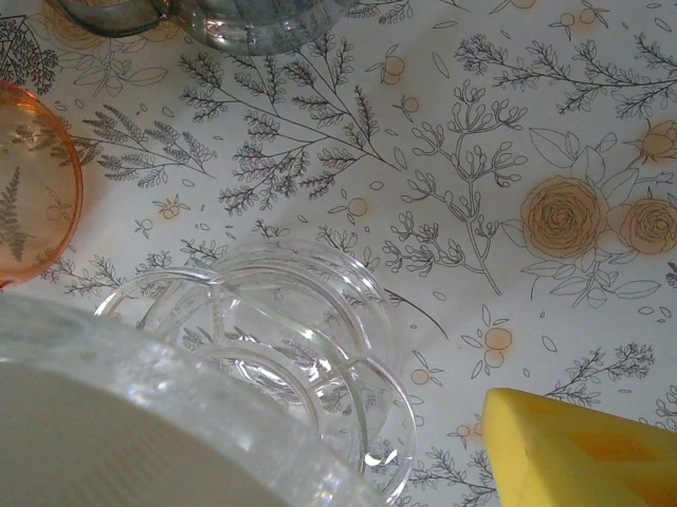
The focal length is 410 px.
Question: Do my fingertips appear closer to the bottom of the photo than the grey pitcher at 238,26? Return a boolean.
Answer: True.

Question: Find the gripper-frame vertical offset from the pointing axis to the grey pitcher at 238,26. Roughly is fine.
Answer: 9 cm up.

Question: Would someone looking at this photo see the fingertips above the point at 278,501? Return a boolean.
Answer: True.

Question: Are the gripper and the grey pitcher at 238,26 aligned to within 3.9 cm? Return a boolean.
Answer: False

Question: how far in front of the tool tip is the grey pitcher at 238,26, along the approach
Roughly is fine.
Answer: Approximately 13 cm.

